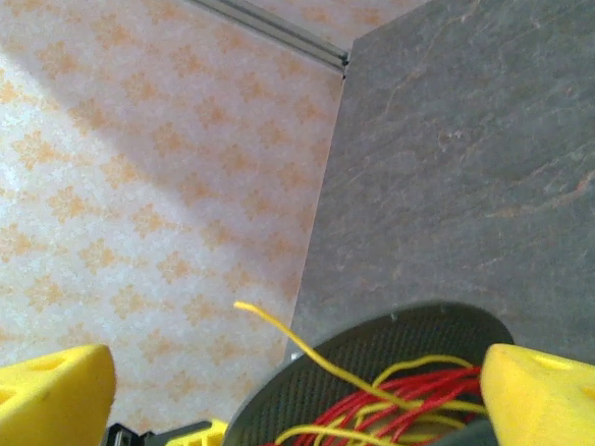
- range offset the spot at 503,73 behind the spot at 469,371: 24.1 centimetres.
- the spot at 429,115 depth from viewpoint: 53.6 centimetres.
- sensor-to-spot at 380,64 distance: 65.7 centimetres.
